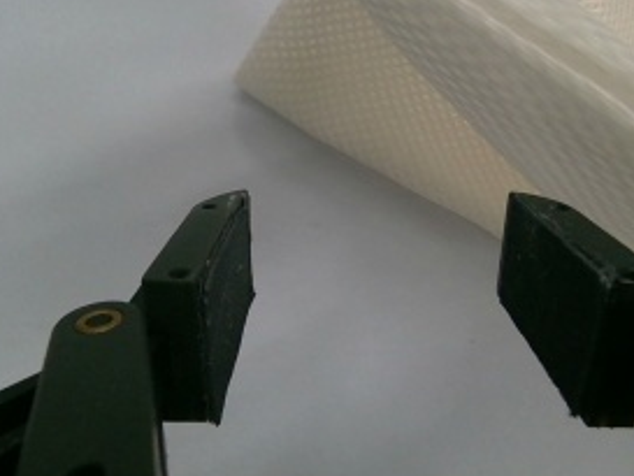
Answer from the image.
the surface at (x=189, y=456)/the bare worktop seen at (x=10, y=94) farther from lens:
bare worktop seen at (x=10, y=94)
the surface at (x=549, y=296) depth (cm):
9
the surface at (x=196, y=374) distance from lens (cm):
8
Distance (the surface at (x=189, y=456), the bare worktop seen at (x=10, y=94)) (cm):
15
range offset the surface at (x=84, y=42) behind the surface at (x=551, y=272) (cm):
13
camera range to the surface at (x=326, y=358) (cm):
19
